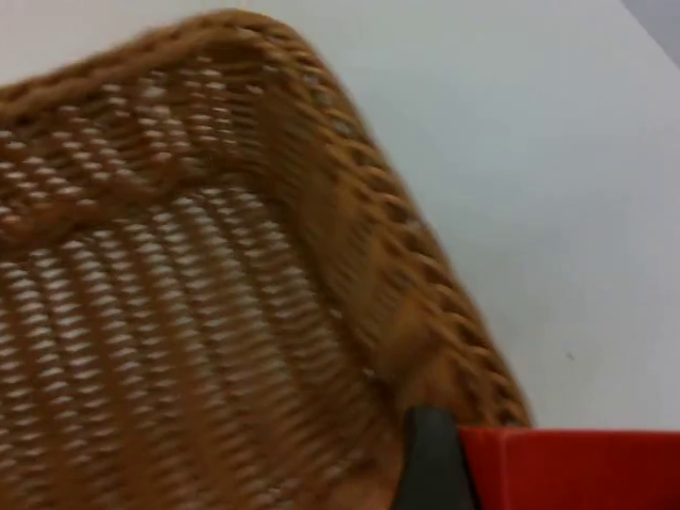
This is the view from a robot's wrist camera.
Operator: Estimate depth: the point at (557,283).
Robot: The point at (557,283) sits about 43.9cm away.
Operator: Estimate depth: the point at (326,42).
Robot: The point at (326,42) sits about 49.2cm away.
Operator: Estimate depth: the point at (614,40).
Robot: The point at (614,40) sits about 51.2cm away.
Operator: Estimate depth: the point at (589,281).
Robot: The point at (589,281) sits about 44.2cm away.
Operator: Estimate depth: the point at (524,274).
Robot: The point at (524,274) sits about 44.0cm away.
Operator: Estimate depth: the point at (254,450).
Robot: The point at (254,450) sits about 33.9cm away.
